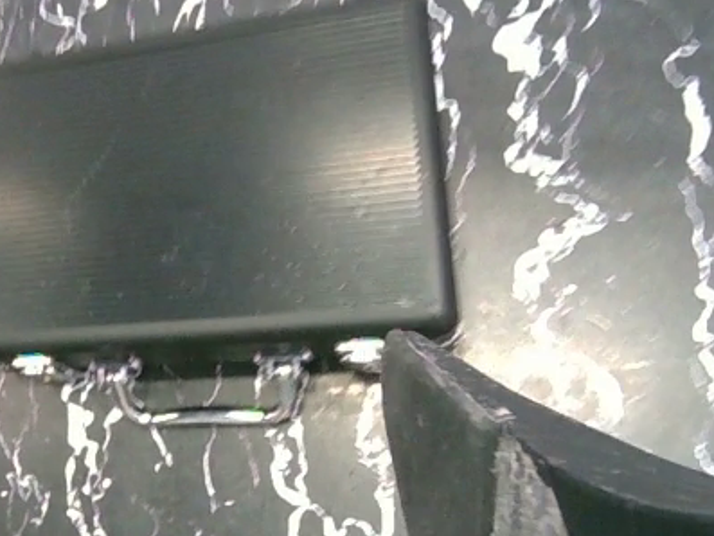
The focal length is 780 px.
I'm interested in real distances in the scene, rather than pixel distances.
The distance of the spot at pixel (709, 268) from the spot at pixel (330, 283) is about 0.207 metres.
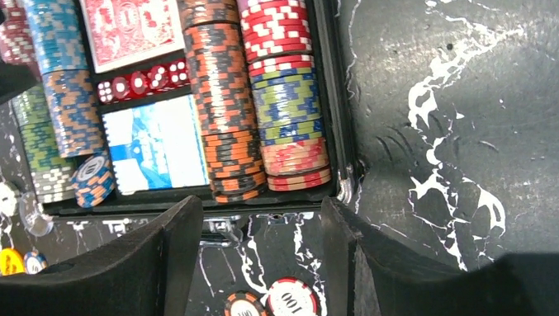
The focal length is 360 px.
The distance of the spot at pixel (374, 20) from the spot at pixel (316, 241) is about 0.154 metres.
